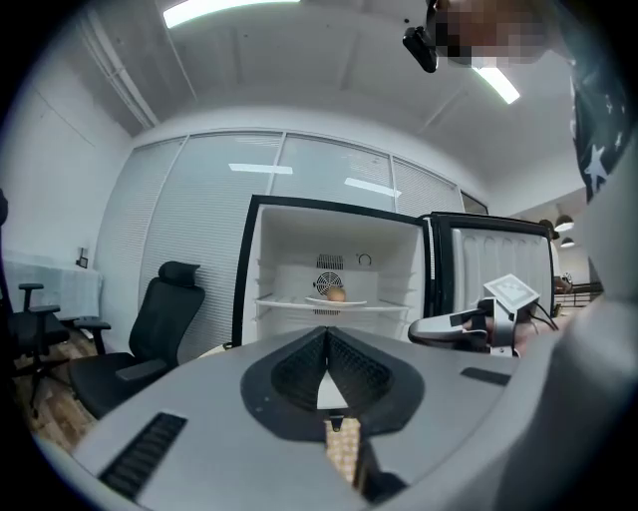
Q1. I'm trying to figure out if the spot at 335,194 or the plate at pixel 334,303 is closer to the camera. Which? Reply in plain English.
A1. Going with the plate at pixel 334,303.

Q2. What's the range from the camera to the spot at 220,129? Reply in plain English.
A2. About 109.8 centimeters from the camera.

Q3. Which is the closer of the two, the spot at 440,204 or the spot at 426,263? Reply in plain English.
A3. Pretty sure it's the spot at 426,263.

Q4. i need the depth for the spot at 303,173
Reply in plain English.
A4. About 116.3 centimeters from the camera.

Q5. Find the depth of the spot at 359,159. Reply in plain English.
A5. The camera is 128.6 centimeters from the spot at 359,159.

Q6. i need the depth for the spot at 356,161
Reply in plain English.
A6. Maybe 127.5 centimeters.

